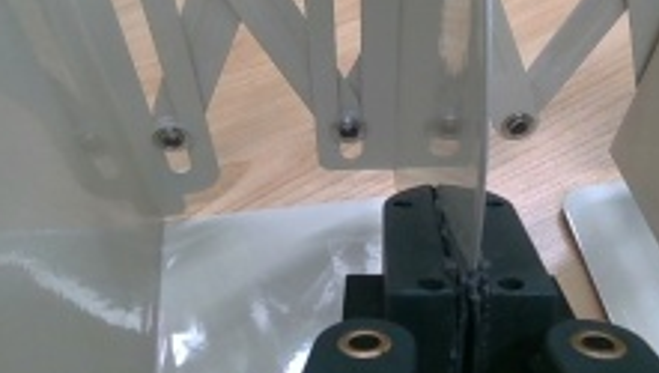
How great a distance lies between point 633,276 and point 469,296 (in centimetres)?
14.5

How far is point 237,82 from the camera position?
26.4 cm

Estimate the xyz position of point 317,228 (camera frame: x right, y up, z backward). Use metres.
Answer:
(-0.003, -0.014, -0.219)

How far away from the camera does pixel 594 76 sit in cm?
25.8

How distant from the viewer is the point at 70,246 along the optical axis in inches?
6.65

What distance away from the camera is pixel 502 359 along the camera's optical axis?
79mm

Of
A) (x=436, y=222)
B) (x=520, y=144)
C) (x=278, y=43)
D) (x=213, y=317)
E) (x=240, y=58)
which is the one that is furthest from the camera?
(x=240, y=58)

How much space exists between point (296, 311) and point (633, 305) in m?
0.106

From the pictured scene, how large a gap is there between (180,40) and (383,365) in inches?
4.03

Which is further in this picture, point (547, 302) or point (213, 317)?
point (213, 317)

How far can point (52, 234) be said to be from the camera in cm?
16.0

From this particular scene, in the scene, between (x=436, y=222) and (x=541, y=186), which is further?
(x=541, y=186)

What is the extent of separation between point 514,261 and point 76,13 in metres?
0.122

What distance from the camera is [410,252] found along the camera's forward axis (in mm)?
92

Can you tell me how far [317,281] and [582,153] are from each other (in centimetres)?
10.9

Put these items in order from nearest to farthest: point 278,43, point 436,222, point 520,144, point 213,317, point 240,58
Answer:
point 436,222 < point 278,43 < point 213,317 < point 520,144 < point 240,58

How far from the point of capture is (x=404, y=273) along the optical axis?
86mm

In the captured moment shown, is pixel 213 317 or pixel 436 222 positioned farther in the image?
pixel 213 317

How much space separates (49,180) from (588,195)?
17.0cm

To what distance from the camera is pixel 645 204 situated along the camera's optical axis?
203mm

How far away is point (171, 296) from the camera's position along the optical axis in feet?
0.689

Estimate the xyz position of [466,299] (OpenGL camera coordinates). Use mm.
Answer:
(18, -15, -82)

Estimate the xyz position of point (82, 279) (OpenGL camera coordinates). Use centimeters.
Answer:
(-6.4, -2.4, -17.3)
